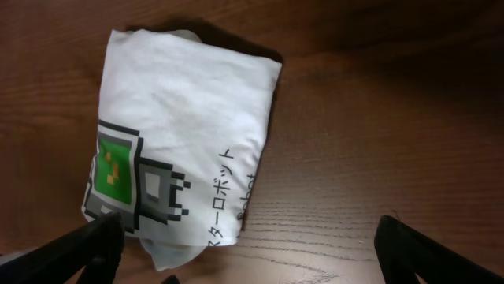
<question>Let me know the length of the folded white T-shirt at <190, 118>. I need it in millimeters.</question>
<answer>~266 mm</answer>
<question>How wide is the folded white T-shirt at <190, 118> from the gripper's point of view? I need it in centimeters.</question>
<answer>~17.0 cm</answer>
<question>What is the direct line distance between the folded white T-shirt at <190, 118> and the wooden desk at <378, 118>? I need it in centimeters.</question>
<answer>~16.5 cm</answer>
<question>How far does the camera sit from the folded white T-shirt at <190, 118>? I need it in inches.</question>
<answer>~9.3 in</answer>
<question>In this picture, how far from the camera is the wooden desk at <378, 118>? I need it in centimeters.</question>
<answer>~21.6 cm</answer>
